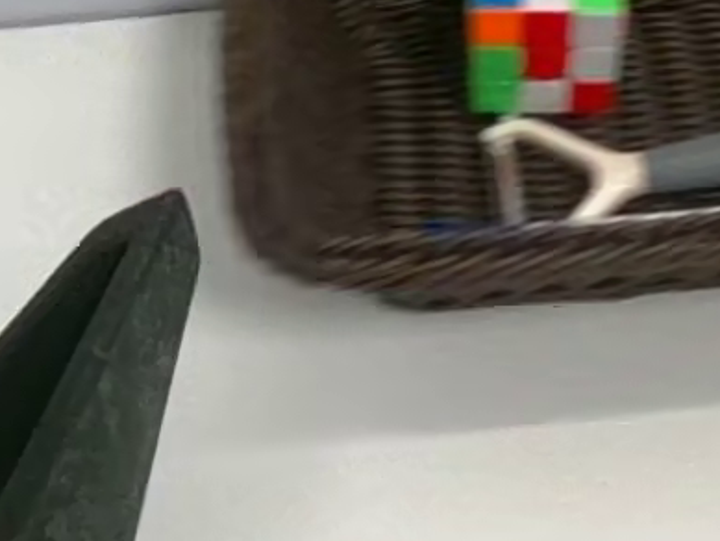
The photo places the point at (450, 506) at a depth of 42.7 cm.
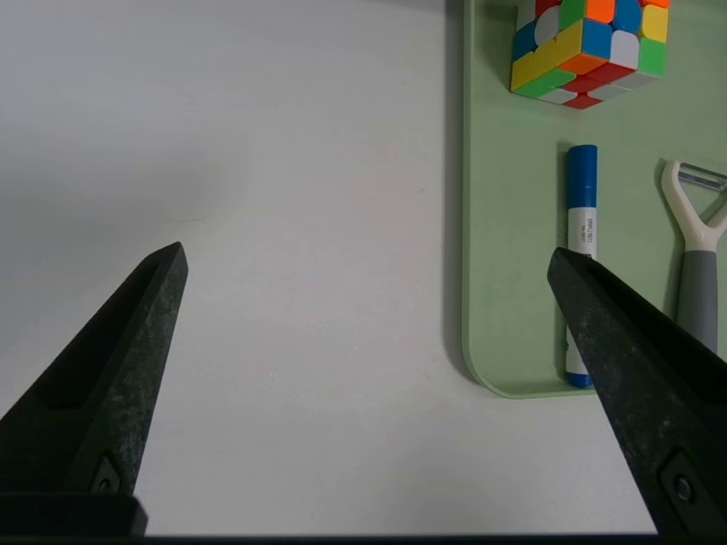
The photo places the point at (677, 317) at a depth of 34.1 cm.
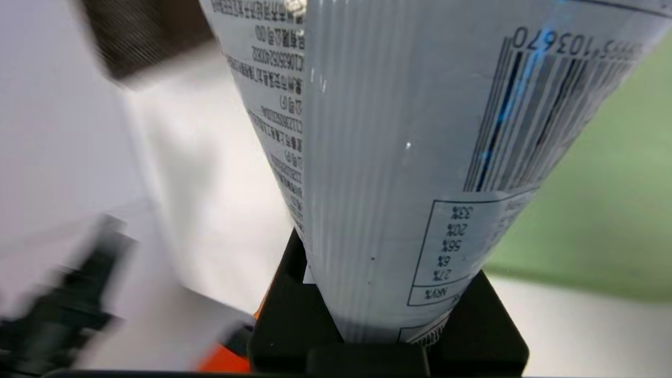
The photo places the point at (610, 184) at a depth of 23.9 cm.
